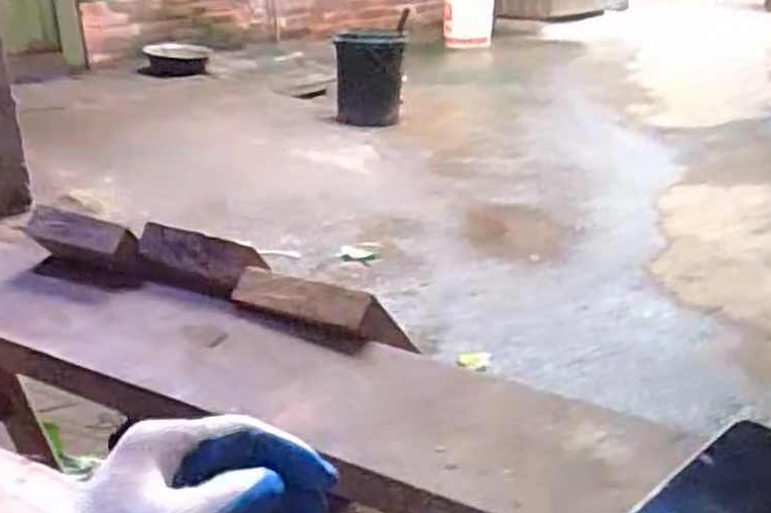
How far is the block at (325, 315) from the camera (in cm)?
69.0
